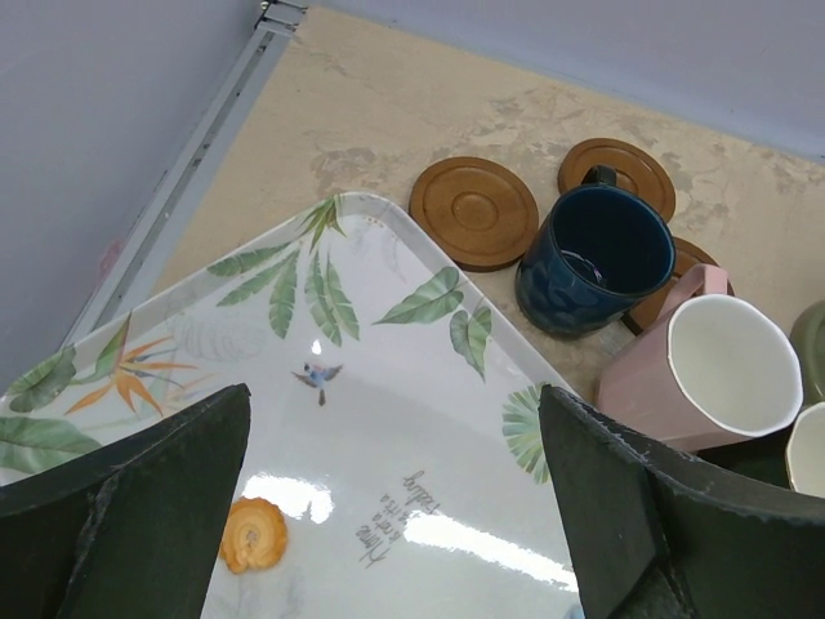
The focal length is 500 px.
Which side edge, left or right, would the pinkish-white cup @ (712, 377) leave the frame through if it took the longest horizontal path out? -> Left.
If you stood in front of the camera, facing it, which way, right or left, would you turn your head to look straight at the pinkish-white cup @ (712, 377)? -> Left.
